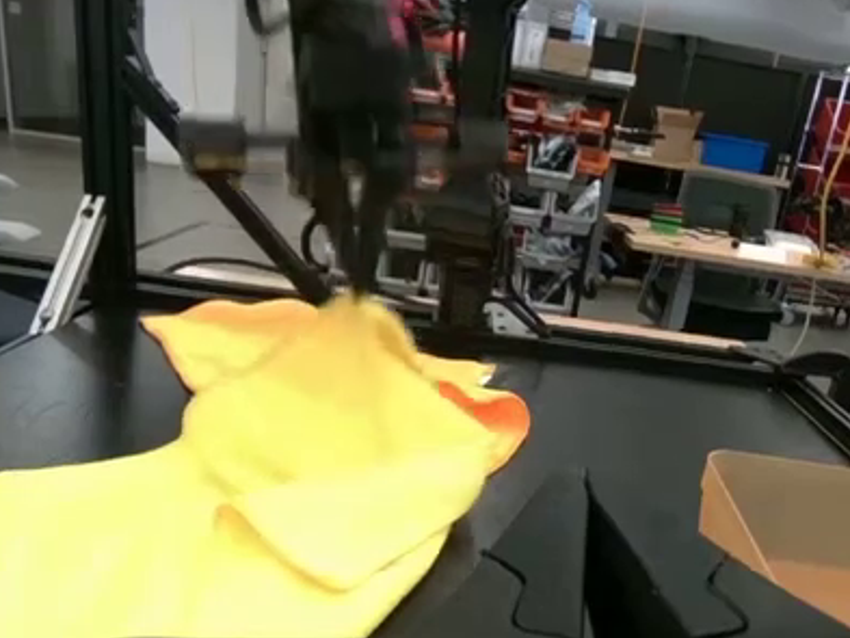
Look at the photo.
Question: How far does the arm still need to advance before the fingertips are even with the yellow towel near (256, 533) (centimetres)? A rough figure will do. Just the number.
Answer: 21

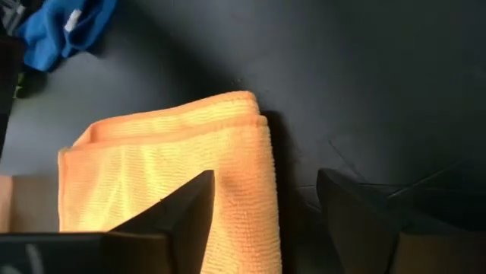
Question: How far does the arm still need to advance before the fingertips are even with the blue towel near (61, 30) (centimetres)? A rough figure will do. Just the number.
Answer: 23

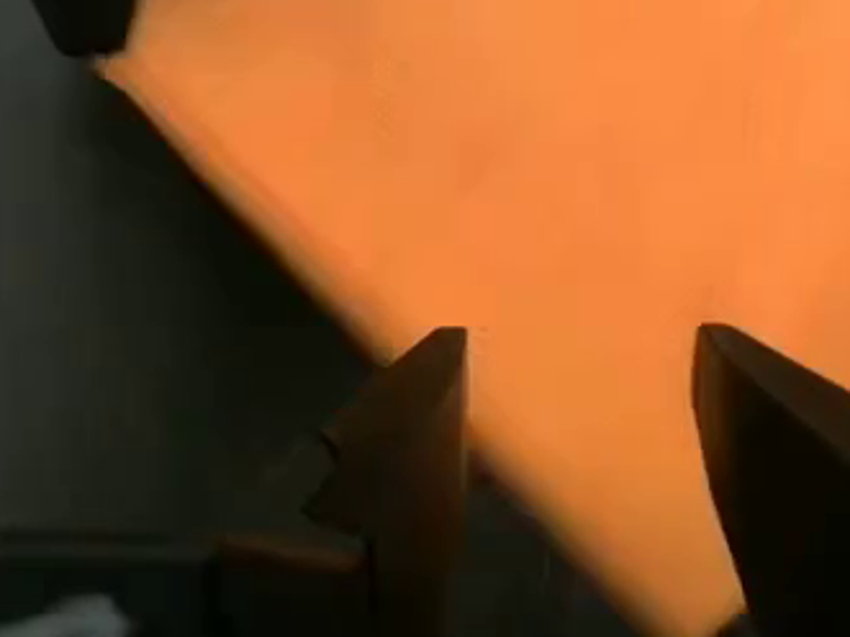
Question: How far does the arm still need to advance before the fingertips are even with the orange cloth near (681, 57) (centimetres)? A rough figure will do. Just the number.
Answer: 10

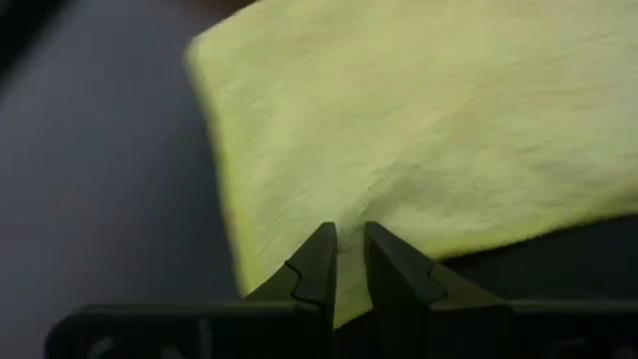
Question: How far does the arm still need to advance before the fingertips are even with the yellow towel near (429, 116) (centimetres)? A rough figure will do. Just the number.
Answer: 3

